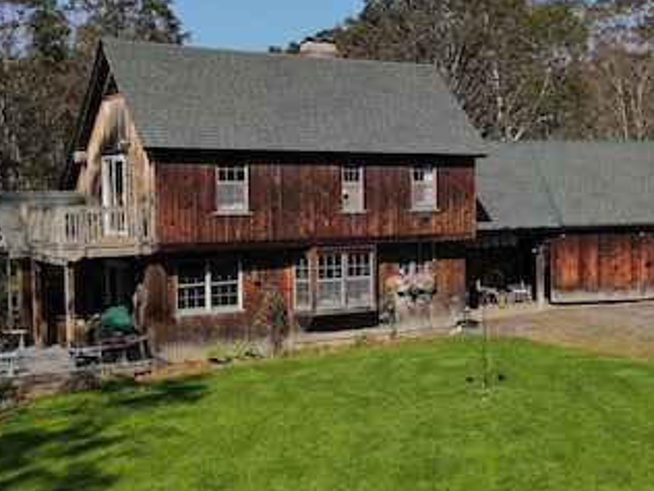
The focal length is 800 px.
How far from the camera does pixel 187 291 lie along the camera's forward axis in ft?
74.5

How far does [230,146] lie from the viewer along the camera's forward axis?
72.8 ft

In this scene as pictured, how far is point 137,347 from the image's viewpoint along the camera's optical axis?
22.0 m

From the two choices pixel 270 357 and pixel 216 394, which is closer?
pixel 216 394

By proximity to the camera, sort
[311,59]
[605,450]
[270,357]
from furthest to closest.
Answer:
[311,59] > [270,357] > [605,450]

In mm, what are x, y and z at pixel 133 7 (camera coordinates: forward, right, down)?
(54151, -12271, -15355)

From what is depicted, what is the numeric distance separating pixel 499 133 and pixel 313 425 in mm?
41319

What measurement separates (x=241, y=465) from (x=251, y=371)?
24.1 feet

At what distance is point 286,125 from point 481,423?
12.6 m

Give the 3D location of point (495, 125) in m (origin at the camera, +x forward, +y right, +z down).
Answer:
(52.80, 11.32, -8.05)

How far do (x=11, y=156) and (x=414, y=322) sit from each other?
26672mm

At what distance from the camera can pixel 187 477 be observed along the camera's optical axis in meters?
12.5

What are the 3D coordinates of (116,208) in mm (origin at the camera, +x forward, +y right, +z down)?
(22126, -5461, -975)

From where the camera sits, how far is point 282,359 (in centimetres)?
2191

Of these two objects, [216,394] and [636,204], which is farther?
[636,204]

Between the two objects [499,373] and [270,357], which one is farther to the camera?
[270,357]

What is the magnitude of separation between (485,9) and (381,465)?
45.2 metres

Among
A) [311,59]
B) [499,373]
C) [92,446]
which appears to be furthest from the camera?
[311,59]

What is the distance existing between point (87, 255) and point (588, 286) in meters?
17.6

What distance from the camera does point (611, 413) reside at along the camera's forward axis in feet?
45.4

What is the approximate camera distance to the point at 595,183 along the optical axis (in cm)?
3039

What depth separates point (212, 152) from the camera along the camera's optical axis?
22316mm

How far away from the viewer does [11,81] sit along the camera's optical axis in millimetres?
42543
